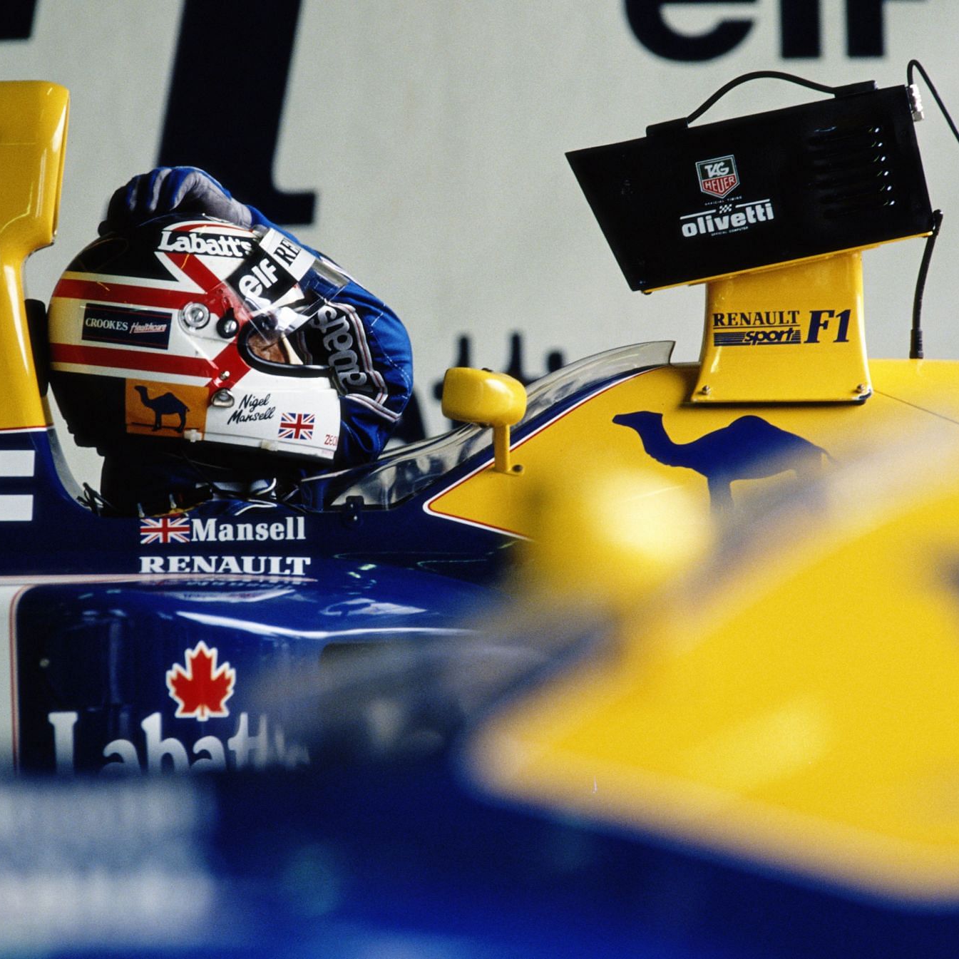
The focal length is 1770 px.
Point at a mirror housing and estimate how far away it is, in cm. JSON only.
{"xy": [486, 406], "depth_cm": 189.0}
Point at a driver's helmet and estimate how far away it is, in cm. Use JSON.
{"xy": [195, 341], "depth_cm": 196.7}
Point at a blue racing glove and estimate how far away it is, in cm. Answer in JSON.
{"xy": [172, 199], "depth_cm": 204.8}
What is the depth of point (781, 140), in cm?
189.6
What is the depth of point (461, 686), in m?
1.678
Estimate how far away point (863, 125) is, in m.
1.869
